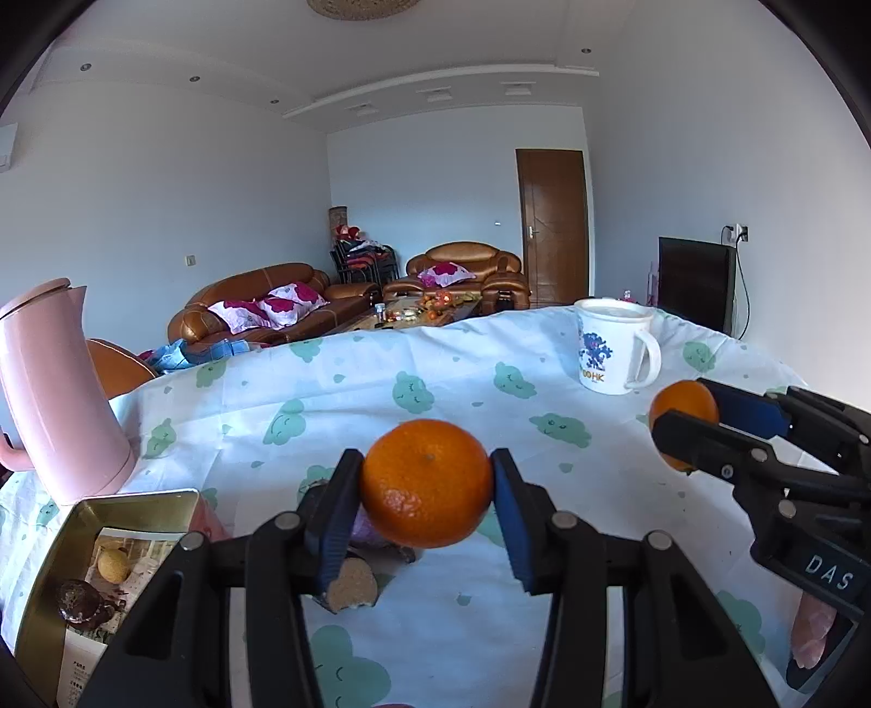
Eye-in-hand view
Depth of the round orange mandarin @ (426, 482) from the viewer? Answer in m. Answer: 0.097 metres
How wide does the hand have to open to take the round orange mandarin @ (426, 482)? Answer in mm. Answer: 43 millimetres
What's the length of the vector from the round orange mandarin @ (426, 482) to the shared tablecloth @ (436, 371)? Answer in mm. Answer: 305 millimetres
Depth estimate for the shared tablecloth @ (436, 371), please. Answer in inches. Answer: 15.7 inches
